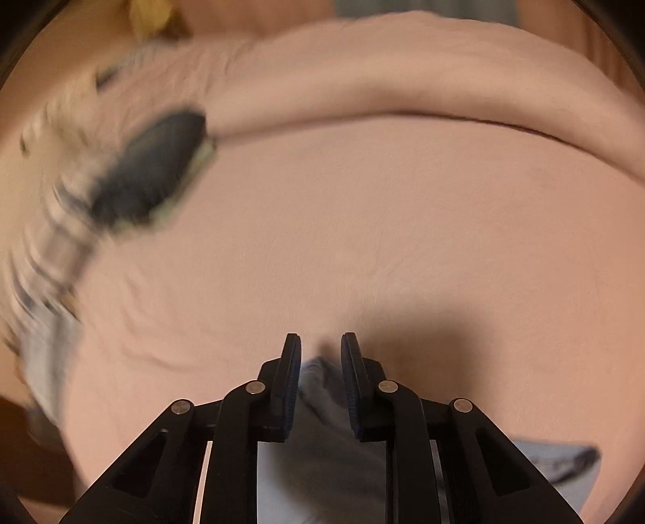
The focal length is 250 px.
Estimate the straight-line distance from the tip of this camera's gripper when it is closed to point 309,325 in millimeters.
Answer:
60

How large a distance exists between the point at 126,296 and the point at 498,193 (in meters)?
0.50

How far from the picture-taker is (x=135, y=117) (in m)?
0.49

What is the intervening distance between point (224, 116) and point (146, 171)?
0.18 metres

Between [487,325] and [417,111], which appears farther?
[417,111]

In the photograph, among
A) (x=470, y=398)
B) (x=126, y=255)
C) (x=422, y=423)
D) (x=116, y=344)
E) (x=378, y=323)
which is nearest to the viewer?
(x=422, y=423)

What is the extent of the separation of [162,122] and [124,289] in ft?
1.04

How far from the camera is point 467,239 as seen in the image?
18.0cm

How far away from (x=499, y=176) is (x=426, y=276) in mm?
152

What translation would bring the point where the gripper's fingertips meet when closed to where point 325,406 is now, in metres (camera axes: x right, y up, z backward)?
(0.004, -0.048, -0.012)

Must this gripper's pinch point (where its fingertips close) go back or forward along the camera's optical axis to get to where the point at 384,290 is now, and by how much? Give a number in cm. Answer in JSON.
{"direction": "forward", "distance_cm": 5.5}

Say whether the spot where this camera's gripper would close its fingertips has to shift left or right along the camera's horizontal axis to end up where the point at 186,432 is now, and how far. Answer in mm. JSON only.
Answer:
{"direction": "left", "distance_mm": 41}

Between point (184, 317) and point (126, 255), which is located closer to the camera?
point (184, 317)

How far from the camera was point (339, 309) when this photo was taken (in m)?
0.19

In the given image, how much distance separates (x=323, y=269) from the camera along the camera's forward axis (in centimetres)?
21.1

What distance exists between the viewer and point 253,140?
388 millimetres

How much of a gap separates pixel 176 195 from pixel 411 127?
35.8 centimetres

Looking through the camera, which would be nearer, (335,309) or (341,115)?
(335,309)

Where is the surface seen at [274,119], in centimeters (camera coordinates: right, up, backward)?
(-7.1, 24.8, -34.0)

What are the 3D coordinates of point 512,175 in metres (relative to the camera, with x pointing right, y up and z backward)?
(0.210, 0.106, -0.190)

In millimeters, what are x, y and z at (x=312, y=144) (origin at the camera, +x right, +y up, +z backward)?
(-9, 185, -321)

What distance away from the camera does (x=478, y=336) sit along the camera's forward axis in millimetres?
143

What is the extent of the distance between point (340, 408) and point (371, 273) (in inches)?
4.13

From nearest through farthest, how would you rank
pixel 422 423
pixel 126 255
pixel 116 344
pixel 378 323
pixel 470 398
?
1. pixel 422 423
2. pixel 470 398
3. pixel 378 323
4. pixel 116 344
5. pixel 126 255

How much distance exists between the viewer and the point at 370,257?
0.662 ft

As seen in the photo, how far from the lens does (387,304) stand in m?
0.18

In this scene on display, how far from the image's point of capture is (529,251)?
0.15 meters
